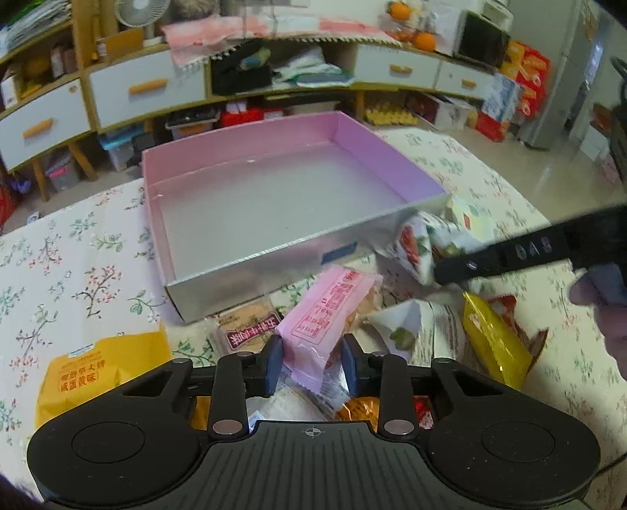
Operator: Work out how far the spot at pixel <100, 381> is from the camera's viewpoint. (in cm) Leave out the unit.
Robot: 11.8
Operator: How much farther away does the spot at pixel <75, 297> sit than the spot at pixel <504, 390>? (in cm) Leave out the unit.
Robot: 12.5
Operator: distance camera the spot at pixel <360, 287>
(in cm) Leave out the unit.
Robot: 17.8
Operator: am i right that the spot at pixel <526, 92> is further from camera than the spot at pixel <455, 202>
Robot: Yes.
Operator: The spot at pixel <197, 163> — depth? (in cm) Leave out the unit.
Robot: 29.4
